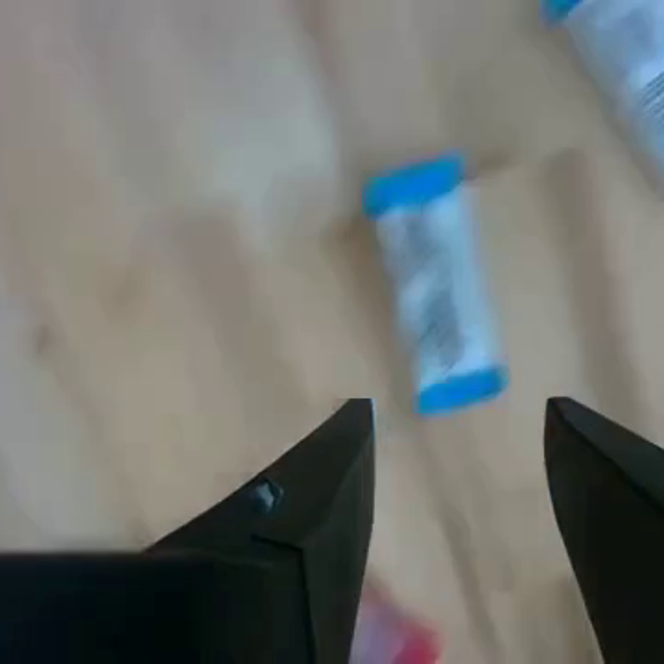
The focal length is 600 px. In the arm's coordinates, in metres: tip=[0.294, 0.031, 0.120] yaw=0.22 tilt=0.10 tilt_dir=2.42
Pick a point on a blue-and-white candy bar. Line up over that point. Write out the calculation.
Blue-and-white candy bar: pixel (434, 286)
Going straight down, the gripper lands at: (465, 292)
Gap right in the picture ≈ -0.012 m
Gap up in the picture ≈ 0.003 m
Picture right, in the arm's axes = (cos(yaw), sin(yaw)) = (cos(0.22), sin(0.22)) = (0.976, 0.218)
Picture up, in the arm's axes = (-sin(yaw), cos(yaw)) = (-0.218, 0.976)
Move = gap right × picture right + gap up × picture up = -0.012 × (0.976, 0.218) + 0.003 × (-0.218, 0.976) = (-0.012, 0.000) m
Target = tip + move = (0.294, 0.031) + (-0.012, 0.000) = (0.282, 0.031) m
Length of the move = √((-0.012)² + 0.000²) = 0.012 m
Lined up before moving (within 0.02 m)? 0.012 < 0.02, so yes
